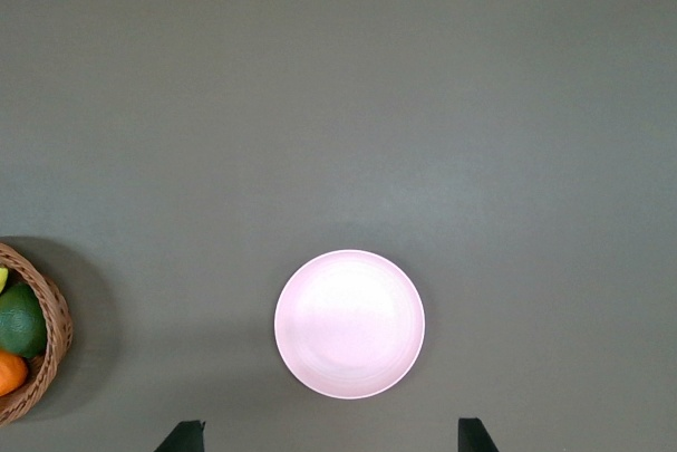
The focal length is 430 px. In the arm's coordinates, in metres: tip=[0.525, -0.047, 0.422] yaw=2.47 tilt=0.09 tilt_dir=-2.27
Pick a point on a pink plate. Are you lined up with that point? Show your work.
Pink plate: at (349, 325)
Where the gripper would land: (348, 306)
Offset right in the image ≈ 0.001 m
Offset up in the image ≈ -0.025 m
Image right, in the arm's axes = (cos(yaw), sin(yaw)) = (cos(2.47), sin(2.47)) = (-0.783, 0.622)
Image up, in the arm's axes = (-sin(yaw), cos(yaw)) = (-0.622, -0.783)
Move = offset right × image right + offset up × image up = 0.001 × (-0.783, 0.622) + (-0.025) × (-0.622, -0.783) = (0.015, 0.020) m
Goal = tip + move = (0.525, -0.047) + (0.015, 0.020) = (0.540, -0.027) m
Distance to move = √(0.015² + 0.020²) = 0.025 m
Lined up (within 0.02 m)? 0.025 ≥ 0.02, so no
